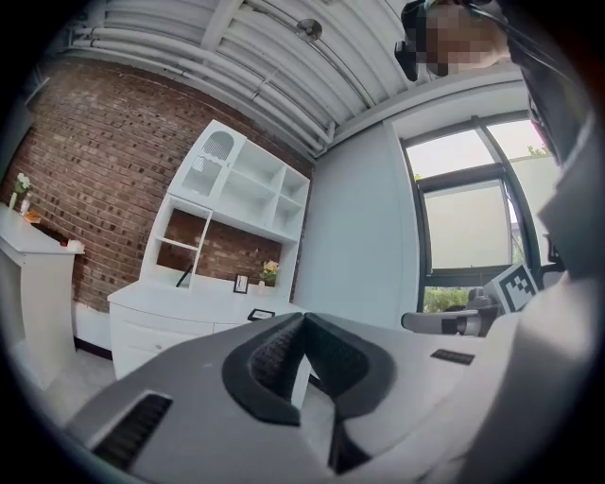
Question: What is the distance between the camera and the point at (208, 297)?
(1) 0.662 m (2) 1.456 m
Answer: 1

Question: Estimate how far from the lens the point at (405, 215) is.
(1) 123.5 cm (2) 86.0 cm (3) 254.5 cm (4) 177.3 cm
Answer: 2

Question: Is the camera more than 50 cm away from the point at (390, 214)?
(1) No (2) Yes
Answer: 2

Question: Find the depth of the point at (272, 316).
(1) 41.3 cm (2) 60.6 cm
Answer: 2

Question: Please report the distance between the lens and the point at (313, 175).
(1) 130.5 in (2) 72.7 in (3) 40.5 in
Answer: 2

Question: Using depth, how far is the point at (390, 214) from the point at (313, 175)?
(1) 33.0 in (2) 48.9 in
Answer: 2

